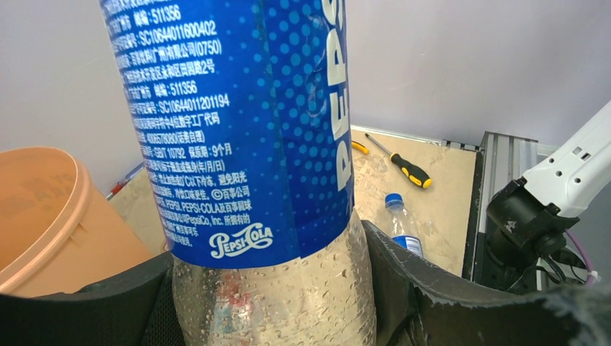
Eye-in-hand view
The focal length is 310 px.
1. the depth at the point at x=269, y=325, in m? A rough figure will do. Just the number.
0.08
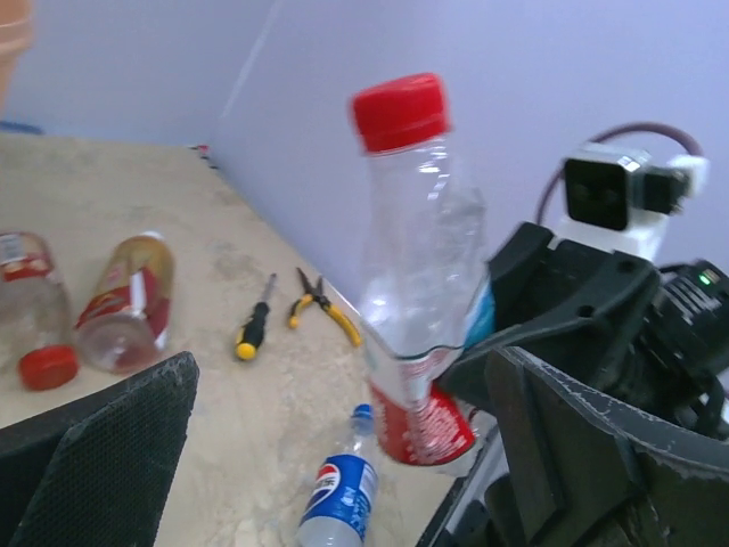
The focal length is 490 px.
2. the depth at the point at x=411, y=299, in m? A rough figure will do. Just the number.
0.18
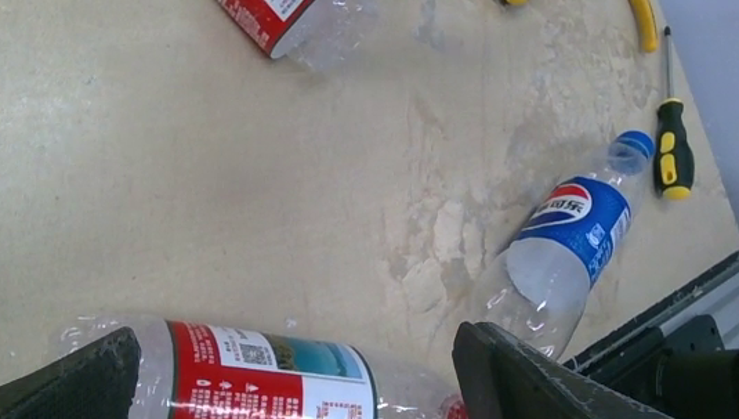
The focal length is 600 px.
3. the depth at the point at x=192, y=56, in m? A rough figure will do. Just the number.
0.31
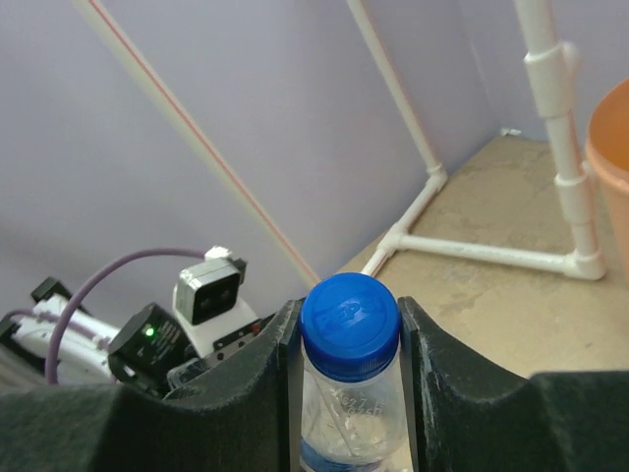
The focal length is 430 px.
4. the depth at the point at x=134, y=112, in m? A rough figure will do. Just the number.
0.68
